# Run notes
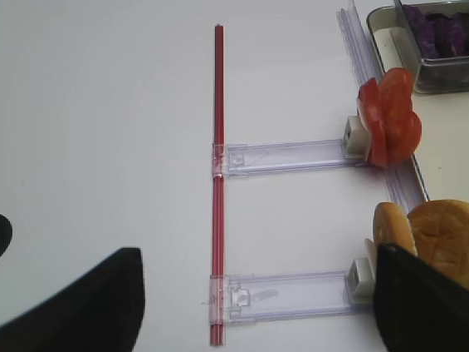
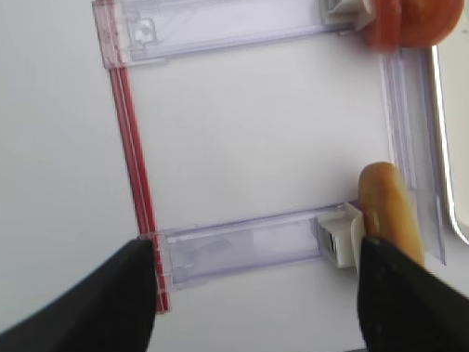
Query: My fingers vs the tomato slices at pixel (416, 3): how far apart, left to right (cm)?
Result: 8 centimetres to the right
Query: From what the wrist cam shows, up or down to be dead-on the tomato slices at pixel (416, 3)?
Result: up
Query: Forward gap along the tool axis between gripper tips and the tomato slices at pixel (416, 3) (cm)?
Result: 15 centimetres
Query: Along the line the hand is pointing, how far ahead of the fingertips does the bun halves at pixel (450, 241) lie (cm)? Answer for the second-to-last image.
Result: 15 centimetres
